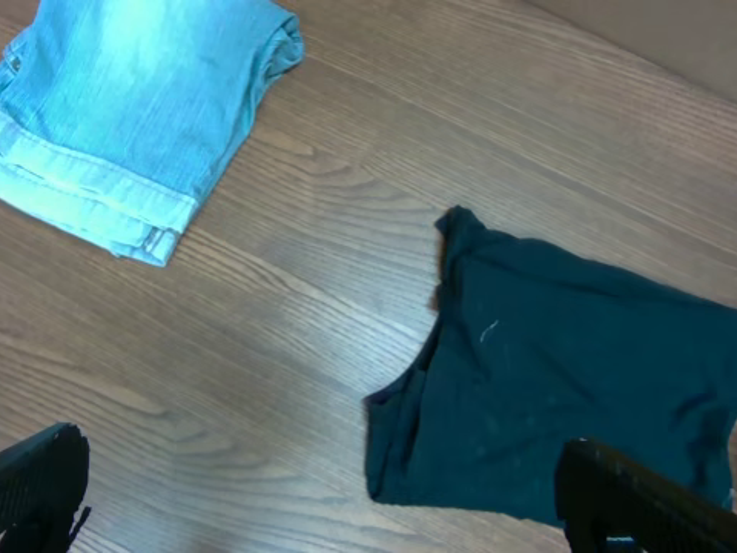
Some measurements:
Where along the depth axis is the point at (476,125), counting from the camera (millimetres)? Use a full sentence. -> The point at (476,125) lies at roughly 520 mm from the camera.
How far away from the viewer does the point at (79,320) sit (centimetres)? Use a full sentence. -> Looking through the camera, the point at (79,320) is about 43.8 cm away.
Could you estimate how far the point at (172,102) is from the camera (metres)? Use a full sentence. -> The camera sees the point at (172,102) at a depth of 0.452 m.
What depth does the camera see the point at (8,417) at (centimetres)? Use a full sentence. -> Along the camera's viewing axis, the point at (8,417) is 41.8 cm out.
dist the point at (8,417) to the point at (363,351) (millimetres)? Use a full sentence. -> Taking depth into account, the point at (8,417) and the point at (363,351) are 327 mm apart.
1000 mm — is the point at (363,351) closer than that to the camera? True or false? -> true
